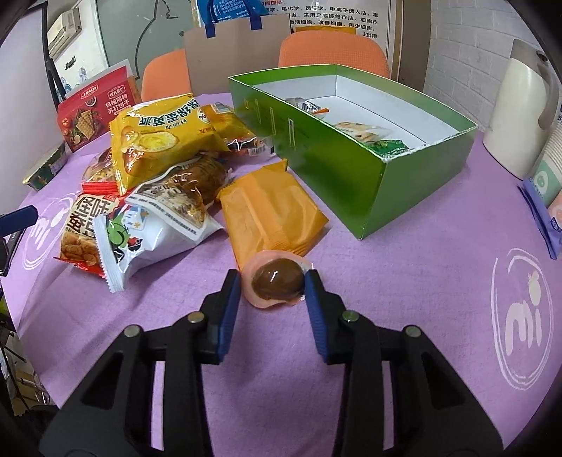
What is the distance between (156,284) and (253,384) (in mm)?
95

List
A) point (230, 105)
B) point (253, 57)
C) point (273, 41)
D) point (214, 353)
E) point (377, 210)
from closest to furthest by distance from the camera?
point (214, 353) → point (377, 210) → point (230, 105) → point (273, 41) → point (253, 57)

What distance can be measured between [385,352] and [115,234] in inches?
6.61

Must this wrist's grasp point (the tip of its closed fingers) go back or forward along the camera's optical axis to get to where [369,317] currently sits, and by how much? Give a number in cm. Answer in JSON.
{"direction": "back", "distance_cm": 1.9}

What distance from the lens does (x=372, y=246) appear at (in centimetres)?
14.3

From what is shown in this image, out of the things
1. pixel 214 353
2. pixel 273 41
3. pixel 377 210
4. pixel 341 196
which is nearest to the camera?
pixel 214 353

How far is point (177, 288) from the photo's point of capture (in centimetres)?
13.4

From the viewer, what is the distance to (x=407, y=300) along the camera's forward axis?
0.369 feet

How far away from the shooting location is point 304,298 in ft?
0.402

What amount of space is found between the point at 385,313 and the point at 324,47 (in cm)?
70.4

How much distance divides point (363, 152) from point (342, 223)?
0.217 ft

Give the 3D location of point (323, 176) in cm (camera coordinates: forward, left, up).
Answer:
(15.6, -3.9, 3.4)

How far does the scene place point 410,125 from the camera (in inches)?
9.52

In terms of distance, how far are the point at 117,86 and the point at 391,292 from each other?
624mm

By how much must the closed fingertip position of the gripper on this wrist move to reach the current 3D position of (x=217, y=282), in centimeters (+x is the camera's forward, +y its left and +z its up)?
(0.6, 3.6, -0.4)

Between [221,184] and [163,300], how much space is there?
0.103 metres

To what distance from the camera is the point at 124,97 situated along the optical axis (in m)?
0.374

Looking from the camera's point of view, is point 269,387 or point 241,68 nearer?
point 269,387

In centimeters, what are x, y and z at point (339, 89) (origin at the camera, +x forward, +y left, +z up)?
(33.9, -13.0, 24.8)

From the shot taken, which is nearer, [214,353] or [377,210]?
[214,353]

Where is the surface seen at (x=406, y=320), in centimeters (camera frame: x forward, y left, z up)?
(10.4, -8.4, -6.2)

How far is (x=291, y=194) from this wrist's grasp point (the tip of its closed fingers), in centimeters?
5.9

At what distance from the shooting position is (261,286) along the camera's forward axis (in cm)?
11.6

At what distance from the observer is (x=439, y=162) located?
5.11 inches

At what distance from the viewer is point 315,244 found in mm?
149

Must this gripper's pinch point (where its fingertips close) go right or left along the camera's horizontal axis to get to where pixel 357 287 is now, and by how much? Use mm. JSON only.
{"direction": "right", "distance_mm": 54}

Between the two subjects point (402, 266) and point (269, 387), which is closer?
point (269, 387)
